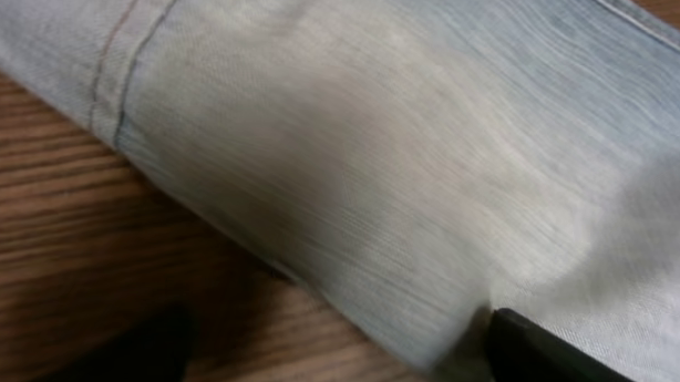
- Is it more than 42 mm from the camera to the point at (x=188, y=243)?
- Yes
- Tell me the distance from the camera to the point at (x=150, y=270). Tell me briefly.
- It's about 100 mm away.
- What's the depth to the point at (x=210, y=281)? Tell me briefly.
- It's about 103 mm away.
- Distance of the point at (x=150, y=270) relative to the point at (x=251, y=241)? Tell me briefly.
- I get 29 mm.
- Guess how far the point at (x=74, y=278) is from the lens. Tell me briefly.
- The point at (x=74, y=278) sits about 96 mm away.
